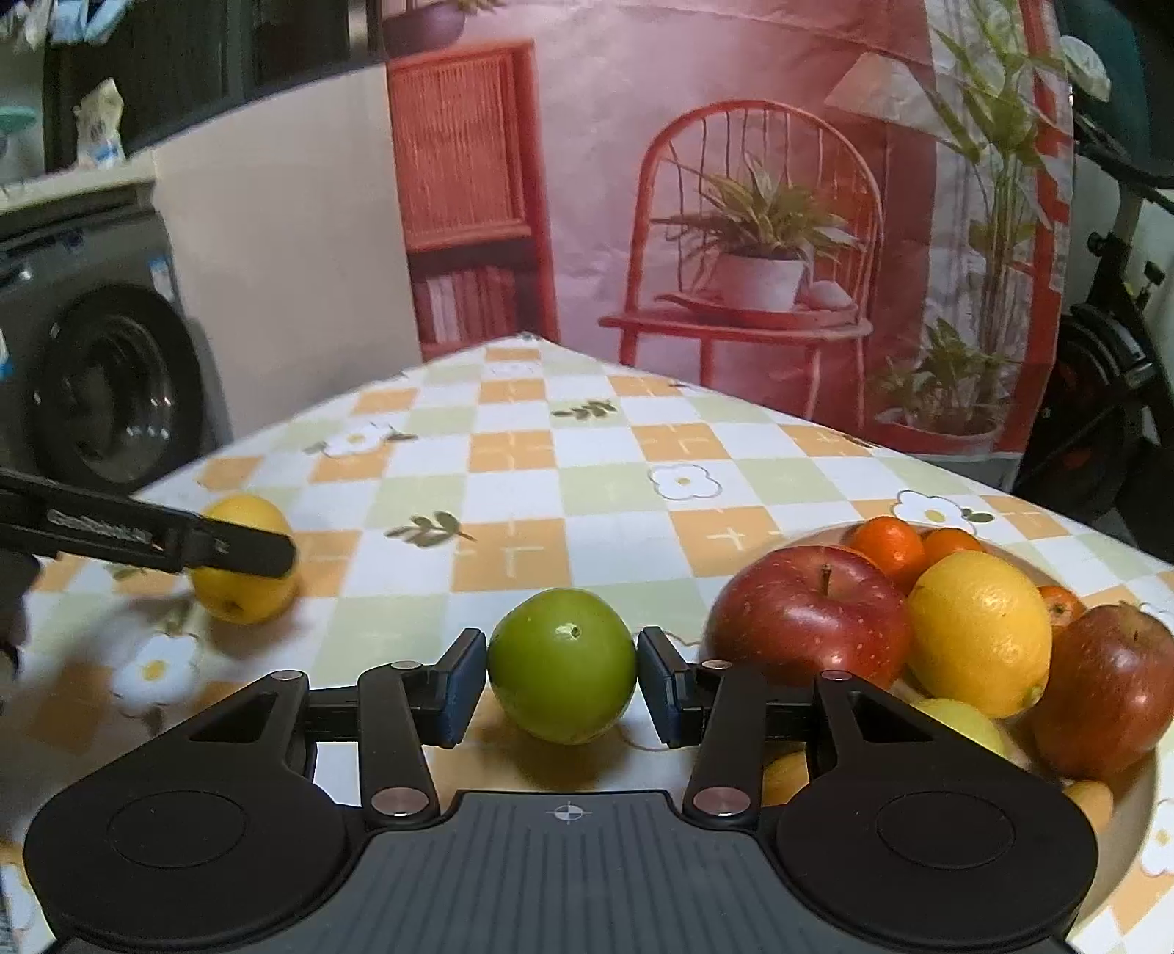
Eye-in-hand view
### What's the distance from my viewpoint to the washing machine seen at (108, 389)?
857 mm

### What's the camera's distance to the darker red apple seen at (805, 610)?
138 mm

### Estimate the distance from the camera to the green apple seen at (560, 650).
130 mm

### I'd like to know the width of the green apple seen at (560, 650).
38 mm

